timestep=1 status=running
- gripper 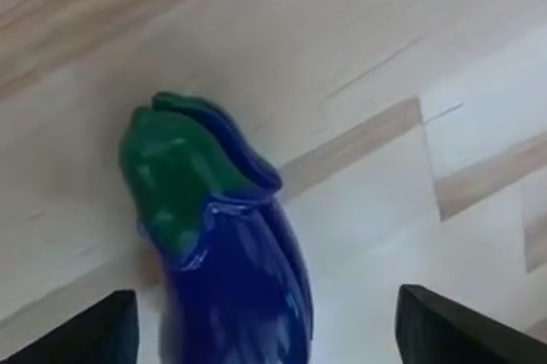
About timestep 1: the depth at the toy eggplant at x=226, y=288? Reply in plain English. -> The distance between the lens and the toy eggplant at x=226, y=288 is 10.6 cm.
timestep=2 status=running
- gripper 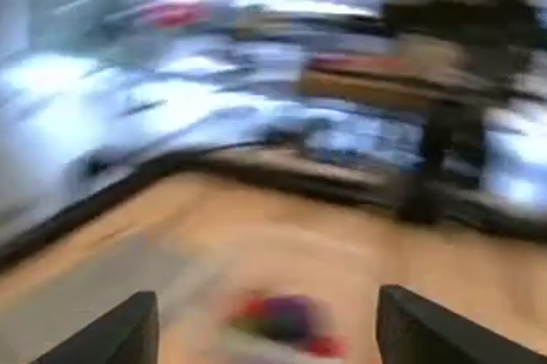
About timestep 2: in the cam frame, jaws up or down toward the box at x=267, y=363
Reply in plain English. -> To point right at the box at x=267, y=363, the image-frame shift for the gripper is down.
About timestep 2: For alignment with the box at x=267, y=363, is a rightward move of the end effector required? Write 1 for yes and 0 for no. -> 1
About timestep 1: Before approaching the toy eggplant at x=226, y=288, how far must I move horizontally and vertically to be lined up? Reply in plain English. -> The alignment correction needed for the toy eggplant at x=226, y=288 in the gripper's own frame is 0.8 cm left and 0.6 cm up.
